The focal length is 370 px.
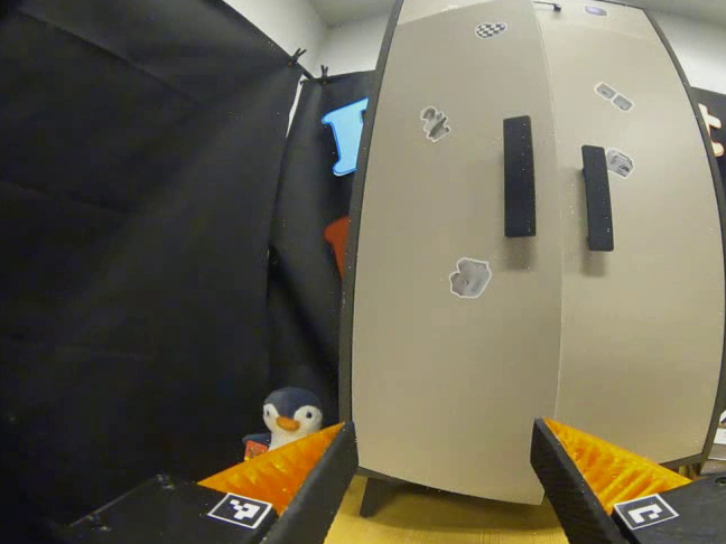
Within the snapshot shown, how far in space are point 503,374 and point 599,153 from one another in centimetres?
27.7

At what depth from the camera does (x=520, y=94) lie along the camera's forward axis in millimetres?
328

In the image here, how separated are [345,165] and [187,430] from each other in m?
0.941

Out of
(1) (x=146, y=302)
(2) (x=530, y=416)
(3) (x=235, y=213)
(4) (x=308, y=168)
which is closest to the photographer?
(2) (x=530, y=416)

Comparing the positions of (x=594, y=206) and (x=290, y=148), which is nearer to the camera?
(x=594, y=206)

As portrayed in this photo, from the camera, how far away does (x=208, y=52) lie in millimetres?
760

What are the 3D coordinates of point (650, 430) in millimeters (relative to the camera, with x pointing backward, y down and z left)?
(-281, 222, -322)

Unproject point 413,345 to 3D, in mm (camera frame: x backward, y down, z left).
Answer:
(-369, 89, -52)

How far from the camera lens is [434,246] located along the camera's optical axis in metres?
0.371

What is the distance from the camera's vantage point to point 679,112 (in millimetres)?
293

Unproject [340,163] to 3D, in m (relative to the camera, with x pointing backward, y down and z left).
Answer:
(-1.075, -0.379, 0.083)

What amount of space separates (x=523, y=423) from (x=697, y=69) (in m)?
1.654

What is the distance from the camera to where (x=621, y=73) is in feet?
1.079

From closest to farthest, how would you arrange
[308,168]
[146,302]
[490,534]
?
[490,534] < [146,302] < [308,168]

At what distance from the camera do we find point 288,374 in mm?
1022

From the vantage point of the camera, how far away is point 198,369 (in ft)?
2.509

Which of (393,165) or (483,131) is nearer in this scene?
(483,131)

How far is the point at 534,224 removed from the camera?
30.2cm

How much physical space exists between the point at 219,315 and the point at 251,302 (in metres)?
0.125

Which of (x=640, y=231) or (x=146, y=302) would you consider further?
(x=146, y=302)

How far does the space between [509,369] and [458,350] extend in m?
0.055

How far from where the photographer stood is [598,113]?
33.4 centimetres

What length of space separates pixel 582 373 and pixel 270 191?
39.29 inches
